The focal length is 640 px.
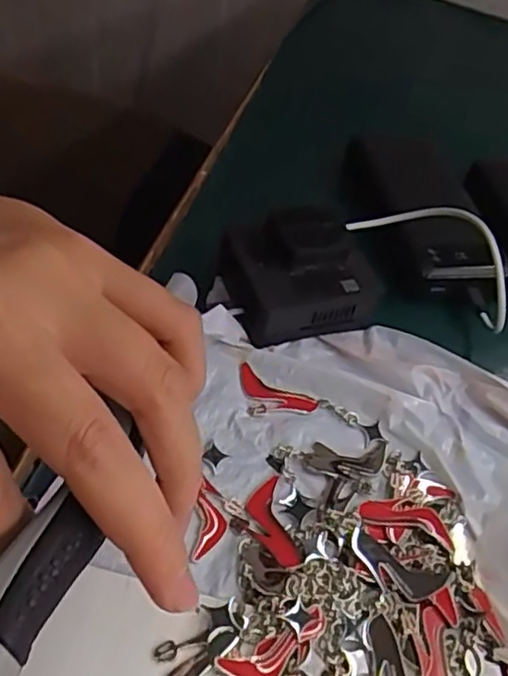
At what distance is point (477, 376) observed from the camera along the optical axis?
1.158 ft

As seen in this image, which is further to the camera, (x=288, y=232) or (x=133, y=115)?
(x=133, y=115)

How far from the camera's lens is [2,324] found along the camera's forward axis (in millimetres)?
147

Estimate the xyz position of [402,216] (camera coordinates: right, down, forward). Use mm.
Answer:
(91, -74, 394)

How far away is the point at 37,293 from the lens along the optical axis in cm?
15.6

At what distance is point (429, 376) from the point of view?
0.353 meters

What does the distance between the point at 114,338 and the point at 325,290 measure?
0.673ft

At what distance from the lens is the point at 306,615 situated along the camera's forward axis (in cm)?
25.7

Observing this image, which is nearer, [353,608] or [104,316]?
[104,316]

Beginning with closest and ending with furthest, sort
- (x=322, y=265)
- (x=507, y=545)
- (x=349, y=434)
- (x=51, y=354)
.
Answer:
(x=51, y=354) < (x=507, y=545) < (x=349, y=434) < (x=322, y=265)

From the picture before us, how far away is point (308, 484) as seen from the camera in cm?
30.9

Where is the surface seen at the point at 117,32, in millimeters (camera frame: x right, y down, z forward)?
(-198, -446, 959)

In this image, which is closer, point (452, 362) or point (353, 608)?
point (353, 608)

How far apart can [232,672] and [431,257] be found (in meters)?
0.270

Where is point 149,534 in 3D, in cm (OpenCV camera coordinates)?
(-2.5, 4.7, 15.3)

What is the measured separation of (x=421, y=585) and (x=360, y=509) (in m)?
0.042

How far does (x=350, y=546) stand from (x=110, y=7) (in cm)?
91.2

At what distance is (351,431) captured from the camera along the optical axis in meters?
0.333

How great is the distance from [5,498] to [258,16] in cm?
87.5

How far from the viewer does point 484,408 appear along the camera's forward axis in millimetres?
349

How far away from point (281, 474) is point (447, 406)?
0.337 feet

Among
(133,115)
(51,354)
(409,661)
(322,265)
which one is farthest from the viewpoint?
(133,115)

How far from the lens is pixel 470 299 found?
40.0cm
